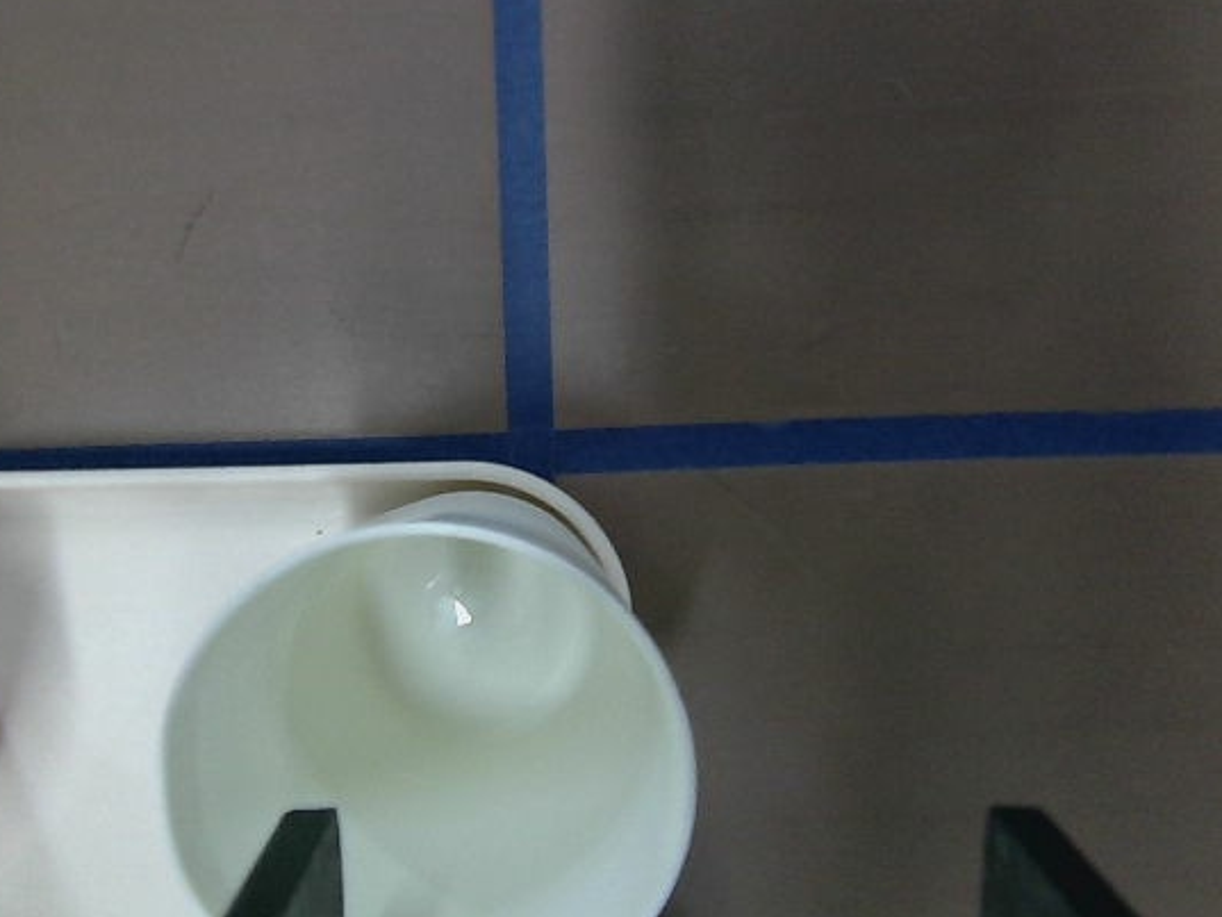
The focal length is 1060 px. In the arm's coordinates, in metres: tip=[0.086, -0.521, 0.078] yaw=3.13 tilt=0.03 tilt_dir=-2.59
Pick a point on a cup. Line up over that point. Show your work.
Cup: pixel (440, 674)
Going straight down, the gripper lands at: (672, 828)
Offset right in the picture ≈ -0.044 m
Offset up in the picture ≈ 0.001 m
Picture right, in the arm's axes = (cos(yaw), sin(yaw)) = (cos(3.13), sin(3.13)) = (-1.000, 0.012)
Picture up, in the arm's axes = (-sin(yaw), cos(yaw)) = (-0.012, -1.000)
Move = offset right × picture right + offset up × picture up = -0.044 × (-1.000, 0.012) + 0.001 × (-0.012, -1.000) = (0.044, -0.002) m
New position = tip + move = (0.086, -0.521) + (0.044, -0.002) = (0.130, -0.523) m
Distance to move = √(0.044² + (-0.002)²) = 0.044 m
Lined up before moving (within 0.02 m)? 0.044 ≥ 0.02, so no
